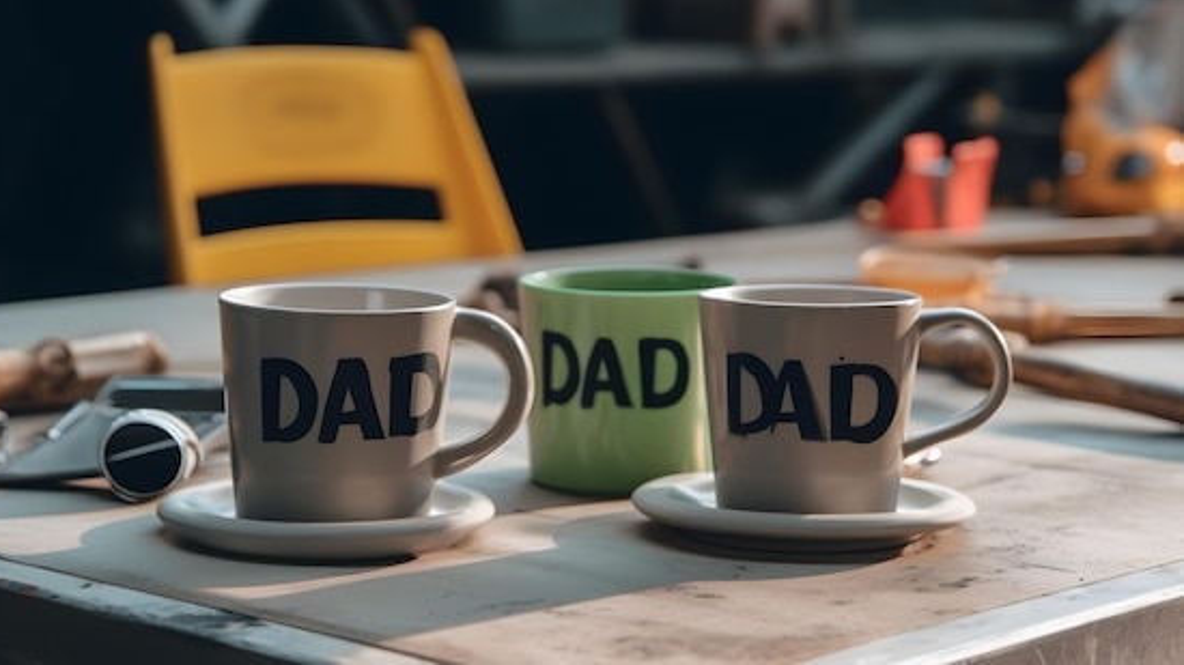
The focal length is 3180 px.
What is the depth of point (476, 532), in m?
1.248
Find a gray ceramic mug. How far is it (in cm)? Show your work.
Position in the image: (351, 397)
Edges: (229, 414), (530, 373)
Apparent size = √((530 − 229)² + (414 − 373)²) = 304 px
Real size ≈ 11.5 cm
Depth = focal length × real size ÷ apparent size = 3180 × 11.5 ÷ 304 = 120.3 cm
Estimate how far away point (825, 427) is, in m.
1.214
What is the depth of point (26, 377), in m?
1.505
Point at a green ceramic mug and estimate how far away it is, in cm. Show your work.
Position in the image: (616, 375)
Edges: (612, 493), (618, 267)
Apparent size = √((618 − 612)² + (493 − 267)²) = 226 px
Real size ≈ 9.4 cm
Depth = focal length × real size ÷ apparent size = 3180 × 9.4 ÷ 226 = 132.3 cm
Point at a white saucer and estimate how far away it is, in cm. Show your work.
Position in the image: (797, 530)
Edges: (633, 504), (965, 517)
Apparent size = √((965 − 633)² + (517 − 504)²) = 332 px
Real size ≈ 12.7 cm
Depth = focal length × real size ÷ apparent size = 3180 × 12.7 ÷ 332 = 121.6 cm
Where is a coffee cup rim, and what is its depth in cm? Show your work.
Position in the image: (334, 298)
Edges: (218, 298), (453, 300)
Apparent size = √((453 − 218)² + (300 − 298)²) = 235 px
Real size ≈ 9.3 cm
Depth = focal length × real size ÷ apparent size = 3180 × 9.3 ÷ 235 = 125.8 cm
